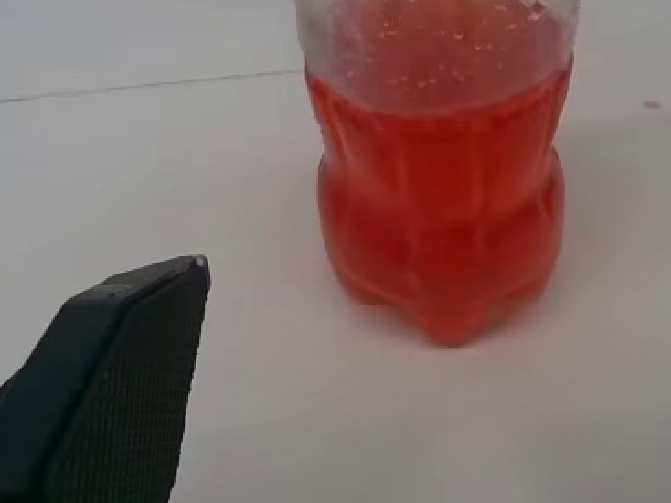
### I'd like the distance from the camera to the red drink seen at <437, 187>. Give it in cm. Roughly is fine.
15 centimetres

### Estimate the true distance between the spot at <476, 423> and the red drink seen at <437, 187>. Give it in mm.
56 millimetres

